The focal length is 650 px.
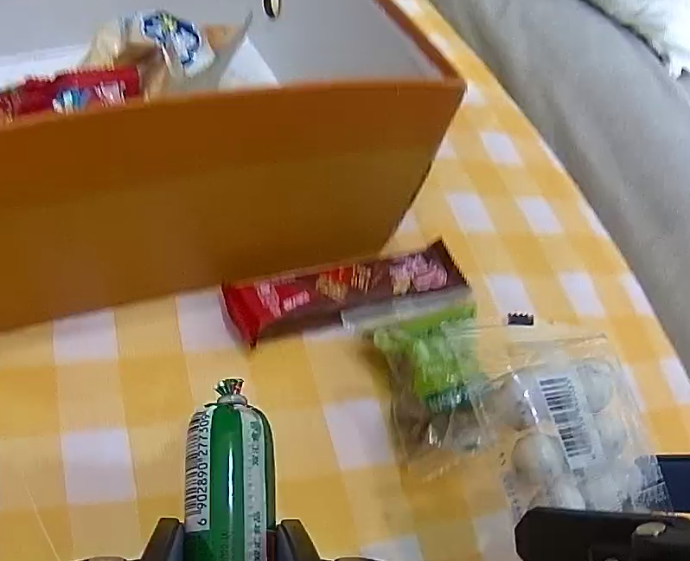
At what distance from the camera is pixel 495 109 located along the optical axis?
1.554ft

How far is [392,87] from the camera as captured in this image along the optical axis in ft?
0.80

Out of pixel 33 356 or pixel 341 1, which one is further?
pixel 341 1

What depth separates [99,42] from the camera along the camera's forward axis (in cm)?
31.7

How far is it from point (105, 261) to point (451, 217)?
8.16 inches

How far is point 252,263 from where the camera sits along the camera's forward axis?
0.972ft

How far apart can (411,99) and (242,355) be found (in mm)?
132

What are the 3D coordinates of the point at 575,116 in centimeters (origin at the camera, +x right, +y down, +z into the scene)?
(23.6, -17.0, 61.4)

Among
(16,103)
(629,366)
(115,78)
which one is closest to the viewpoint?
(16,103)

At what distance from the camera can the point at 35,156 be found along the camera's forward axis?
0.623 ft

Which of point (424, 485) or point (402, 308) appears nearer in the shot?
point (424, 485)

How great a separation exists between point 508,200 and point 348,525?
24.2 centimetres

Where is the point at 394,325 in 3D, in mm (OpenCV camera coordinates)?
(23, 20, 296)

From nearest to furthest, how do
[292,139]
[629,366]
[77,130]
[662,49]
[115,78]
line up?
1. [77,130]
2. [292,139]
3. [115,78]
4. [629,366]
5. [662,49]

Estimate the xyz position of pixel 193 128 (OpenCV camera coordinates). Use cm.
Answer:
(-5.0, -5.3, 21.4)

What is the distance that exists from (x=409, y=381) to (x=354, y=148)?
100mm

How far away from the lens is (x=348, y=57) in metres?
0.33

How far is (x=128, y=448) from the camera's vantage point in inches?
9.52

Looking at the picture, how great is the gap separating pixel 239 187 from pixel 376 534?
151 mm

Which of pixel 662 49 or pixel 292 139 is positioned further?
pixel 662 49

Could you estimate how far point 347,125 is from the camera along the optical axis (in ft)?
0.82

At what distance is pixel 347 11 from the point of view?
1.065 feet

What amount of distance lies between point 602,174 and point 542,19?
0.21 m
